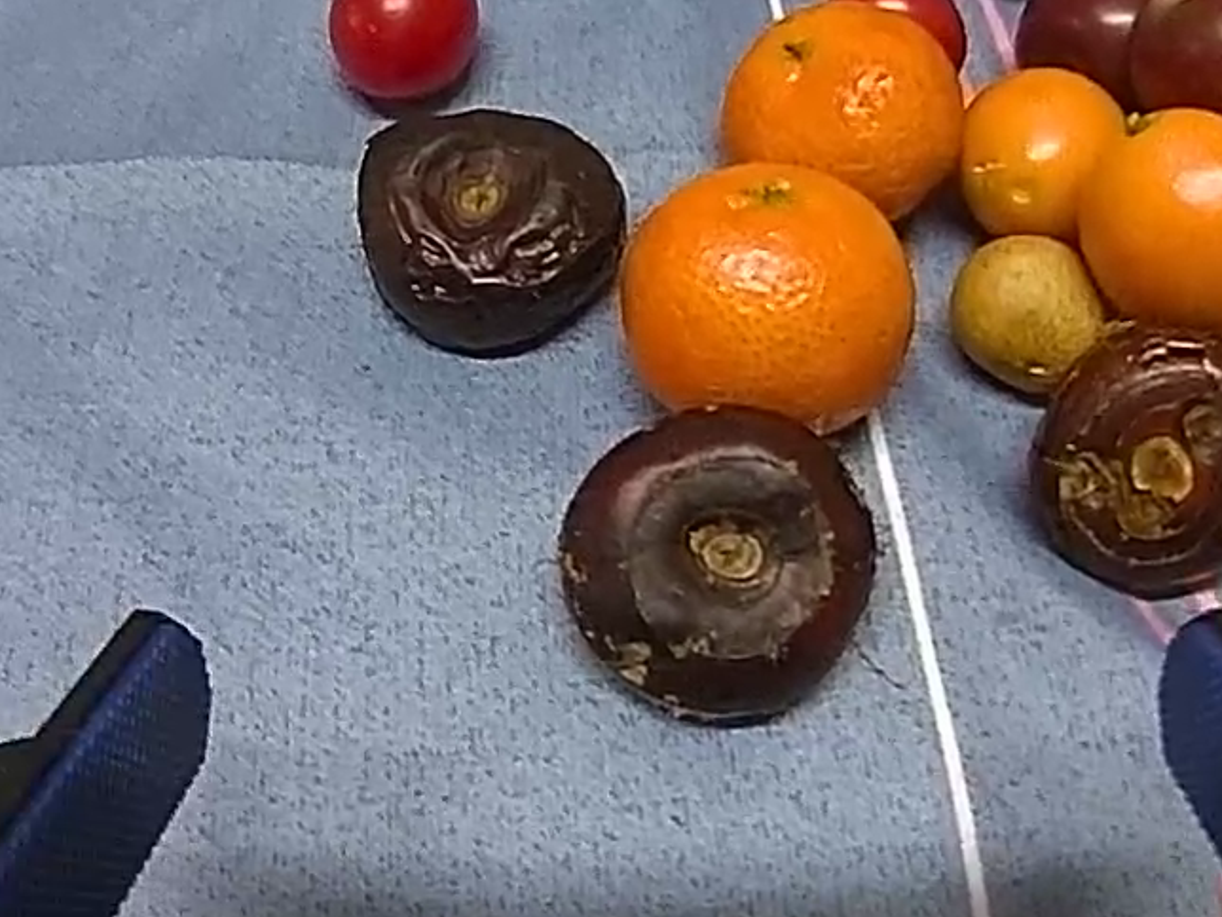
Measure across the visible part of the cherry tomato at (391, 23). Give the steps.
Real span: about 3.0 cm
Endpoints: (329, 23), (479, 23)
Apparent span = 479 - 329 = 150 px
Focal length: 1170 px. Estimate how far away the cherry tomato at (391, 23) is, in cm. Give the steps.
Distance from the camera = focal length * real span / apparent span = 1170 * 3.0 / 150 = 23.4 cm
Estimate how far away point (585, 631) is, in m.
0.153
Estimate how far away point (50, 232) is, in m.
0.203
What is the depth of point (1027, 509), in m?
0.180
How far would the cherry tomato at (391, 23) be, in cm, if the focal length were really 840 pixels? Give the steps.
Distance from the camera = focal length * real span / apparent span = 840 * 3.0 / 150 = 16.8 cm
